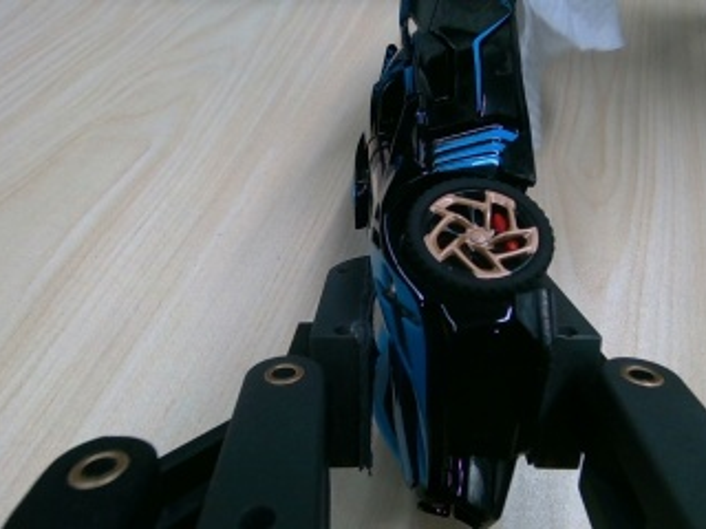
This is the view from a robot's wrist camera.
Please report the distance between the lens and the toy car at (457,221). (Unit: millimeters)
About 62 mm

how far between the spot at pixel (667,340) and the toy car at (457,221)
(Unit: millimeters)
About 103 mm

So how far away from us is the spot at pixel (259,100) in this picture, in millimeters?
About 197 mm

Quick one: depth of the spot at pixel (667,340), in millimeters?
About 128 mm

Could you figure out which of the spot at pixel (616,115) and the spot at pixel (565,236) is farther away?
The spot at pixel (616,115)

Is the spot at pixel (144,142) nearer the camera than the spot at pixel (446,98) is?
No

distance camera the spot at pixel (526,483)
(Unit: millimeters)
About 107 mm

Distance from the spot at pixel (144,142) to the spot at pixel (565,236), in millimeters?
About 154 mm

